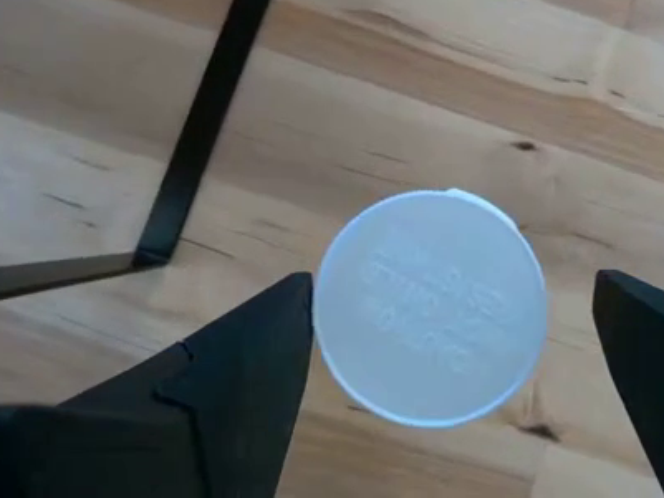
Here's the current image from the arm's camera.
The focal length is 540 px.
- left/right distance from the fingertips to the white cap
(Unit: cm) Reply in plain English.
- Just about 0.7 centimeters to the left.
